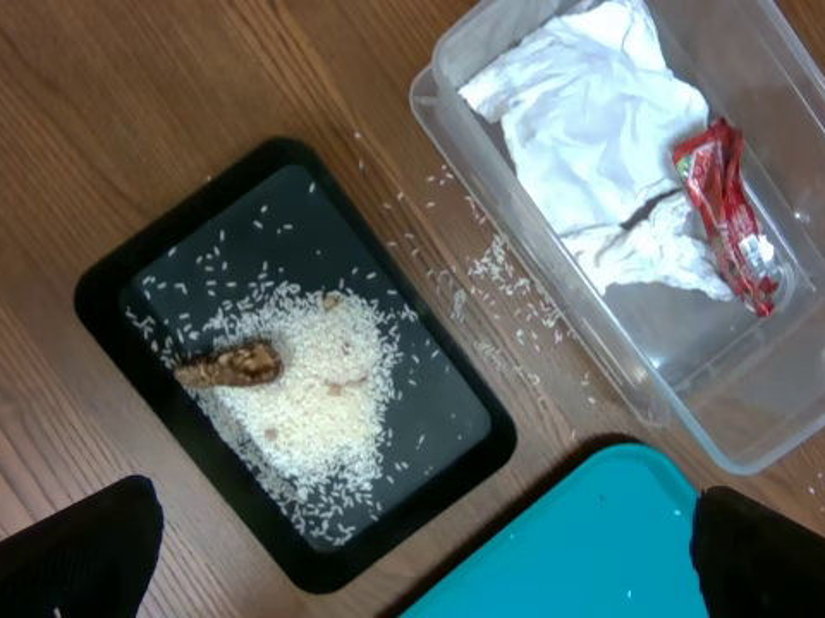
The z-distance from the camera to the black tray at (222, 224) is 15 inches.
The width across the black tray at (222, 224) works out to 8 inches.
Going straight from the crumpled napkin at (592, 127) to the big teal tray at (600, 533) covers 12 inches.
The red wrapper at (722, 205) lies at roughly 15 inches from the camera.
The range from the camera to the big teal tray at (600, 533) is 17 inches.
